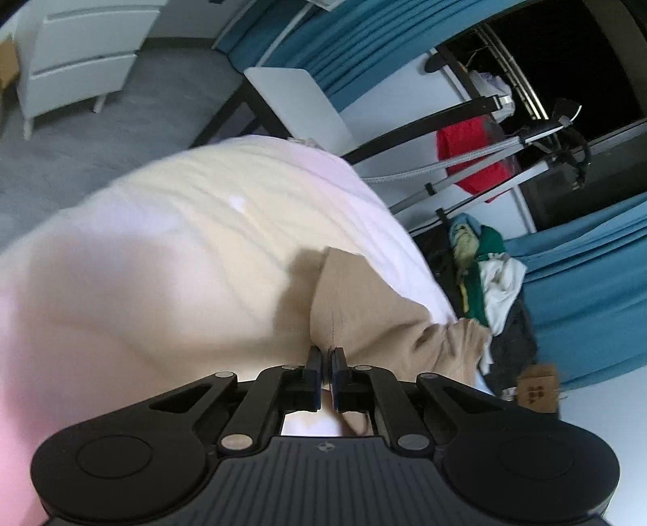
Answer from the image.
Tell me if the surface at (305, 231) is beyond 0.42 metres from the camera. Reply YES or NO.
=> NO.
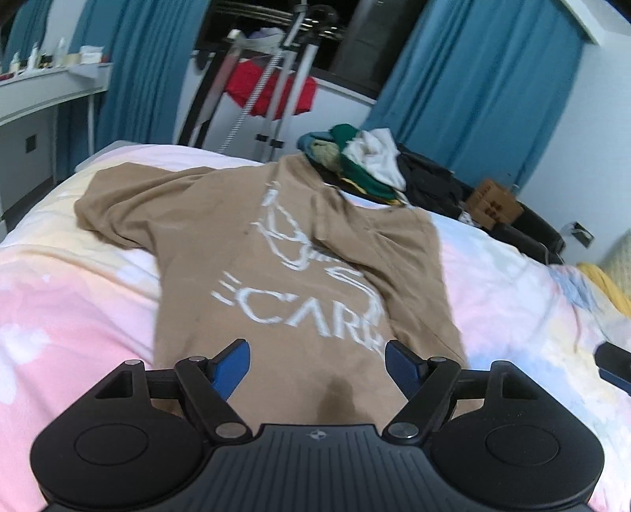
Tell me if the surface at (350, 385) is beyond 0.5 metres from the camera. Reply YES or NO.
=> NO.
